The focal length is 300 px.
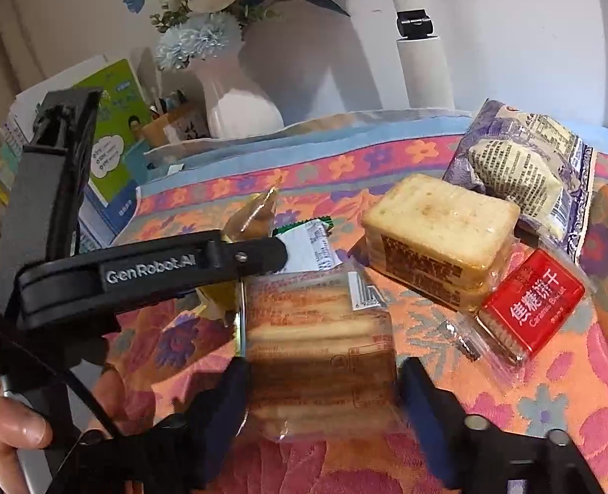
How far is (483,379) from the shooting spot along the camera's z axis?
107mm

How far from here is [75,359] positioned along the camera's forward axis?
79 millimetres

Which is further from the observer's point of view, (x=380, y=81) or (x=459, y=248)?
(x=380, y=81)

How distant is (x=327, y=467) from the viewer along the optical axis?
0.10 metres

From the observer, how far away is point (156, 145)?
1.312 ft

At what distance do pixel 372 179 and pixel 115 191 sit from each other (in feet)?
1.25

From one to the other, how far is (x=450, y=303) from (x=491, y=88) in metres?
0.33

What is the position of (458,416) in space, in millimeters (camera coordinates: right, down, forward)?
(46, 49, 71)

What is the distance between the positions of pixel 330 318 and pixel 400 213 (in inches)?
2.72

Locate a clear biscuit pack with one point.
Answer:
(319, 350)

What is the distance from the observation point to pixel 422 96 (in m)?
0.27

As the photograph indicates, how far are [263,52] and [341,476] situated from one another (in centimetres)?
44.9

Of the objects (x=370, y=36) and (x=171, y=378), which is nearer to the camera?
(x=171, y=378)

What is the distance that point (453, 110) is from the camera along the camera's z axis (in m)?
0.27

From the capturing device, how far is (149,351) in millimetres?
193

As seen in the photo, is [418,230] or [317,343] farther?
[418,230]

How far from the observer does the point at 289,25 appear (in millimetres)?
315

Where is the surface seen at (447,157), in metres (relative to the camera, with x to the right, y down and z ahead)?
(0.114, -0.076, 0.217)

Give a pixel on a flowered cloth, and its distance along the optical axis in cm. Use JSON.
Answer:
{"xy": [546, 399], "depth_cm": 8.7}
